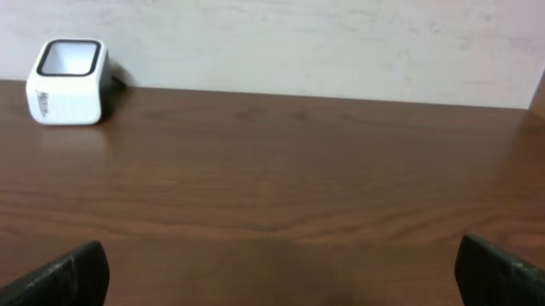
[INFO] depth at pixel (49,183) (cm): 37
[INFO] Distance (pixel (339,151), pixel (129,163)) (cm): 27
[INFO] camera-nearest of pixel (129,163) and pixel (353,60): pixel (129,163)
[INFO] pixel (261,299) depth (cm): 27
